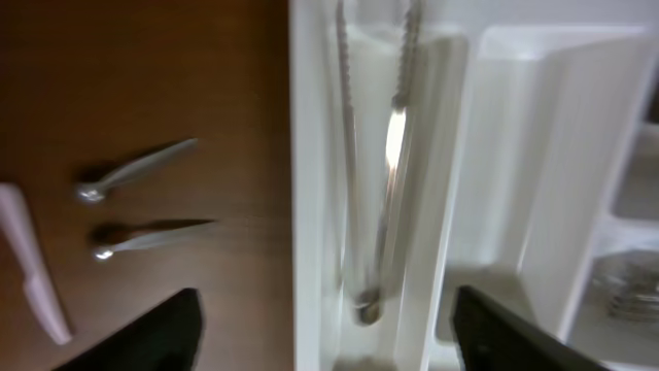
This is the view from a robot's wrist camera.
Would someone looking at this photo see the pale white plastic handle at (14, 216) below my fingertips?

no

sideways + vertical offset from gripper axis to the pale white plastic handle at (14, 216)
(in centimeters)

28.3 cm to the left, 8.3 cm down

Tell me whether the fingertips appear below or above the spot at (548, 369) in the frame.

above

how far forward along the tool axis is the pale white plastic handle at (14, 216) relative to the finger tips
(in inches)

7.2 in

